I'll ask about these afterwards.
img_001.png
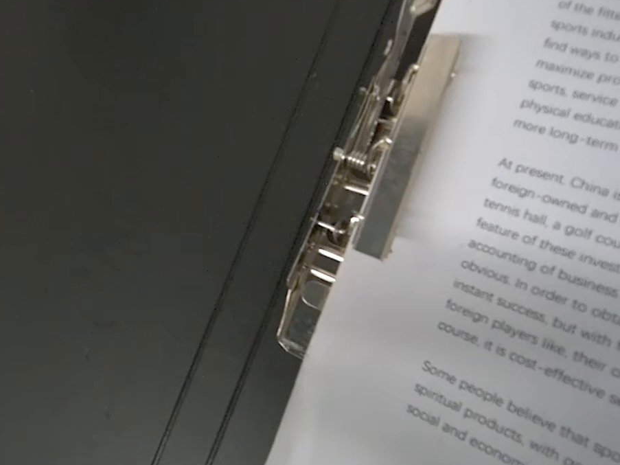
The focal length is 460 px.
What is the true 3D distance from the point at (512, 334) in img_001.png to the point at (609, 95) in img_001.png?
about 7.3 centimetres
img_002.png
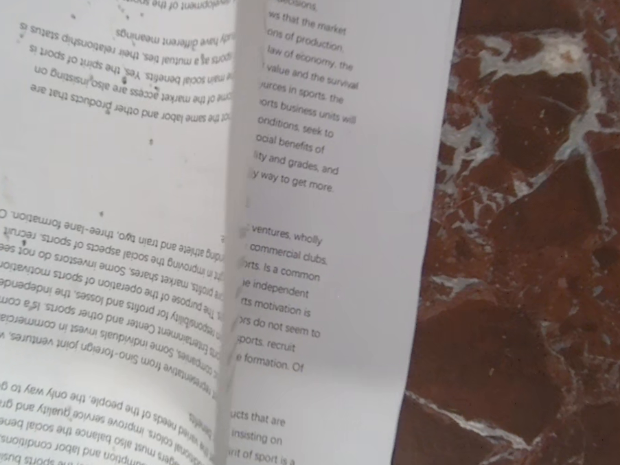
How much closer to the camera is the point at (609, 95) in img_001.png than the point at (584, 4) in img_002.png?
6.8 centimetres
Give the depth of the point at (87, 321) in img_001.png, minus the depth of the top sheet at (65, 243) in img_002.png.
3.9 centimetres
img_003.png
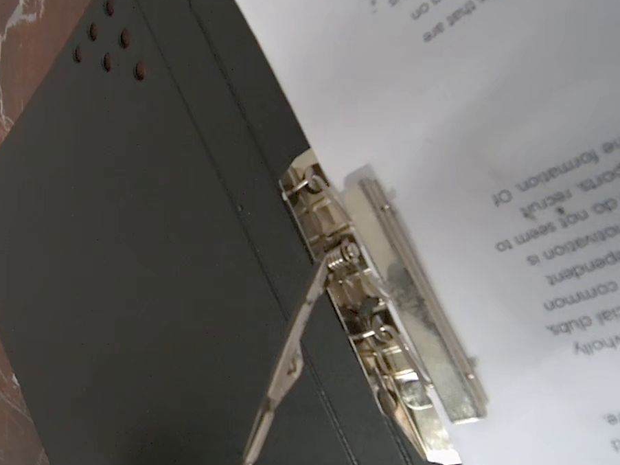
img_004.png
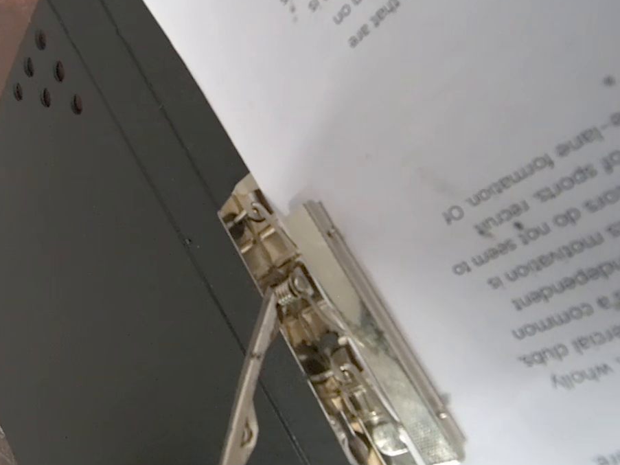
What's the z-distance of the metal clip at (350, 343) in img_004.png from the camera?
about 13.2 centimetres
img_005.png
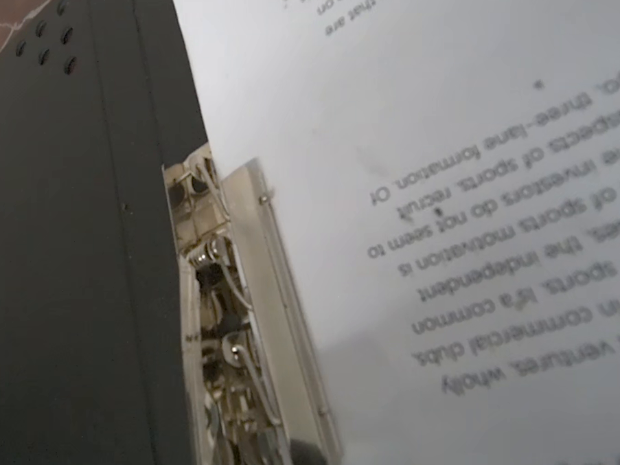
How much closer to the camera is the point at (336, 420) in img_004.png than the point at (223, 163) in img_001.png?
4.9 centimetres
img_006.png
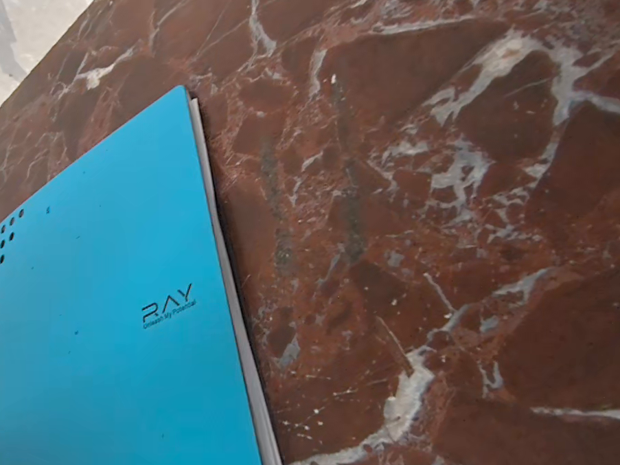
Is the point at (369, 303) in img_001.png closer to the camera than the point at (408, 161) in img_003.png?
no
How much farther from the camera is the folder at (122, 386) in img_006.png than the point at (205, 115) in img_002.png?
10.4 centimetres
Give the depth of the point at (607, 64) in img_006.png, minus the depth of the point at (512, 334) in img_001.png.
7.3 centimetres
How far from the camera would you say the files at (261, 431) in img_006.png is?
about 23.2 centimetres
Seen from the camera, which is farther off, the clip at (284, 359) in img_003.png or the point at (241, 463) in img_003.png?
the point at (241, 463) in img_003.png
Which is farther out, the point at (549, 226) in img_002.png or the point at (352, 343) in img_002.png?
the point at (549, 226) in img_002.png
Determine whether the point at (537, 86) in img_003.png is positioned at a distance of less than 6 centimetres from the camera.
no
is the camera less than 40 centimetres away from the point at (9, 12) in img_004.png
yes
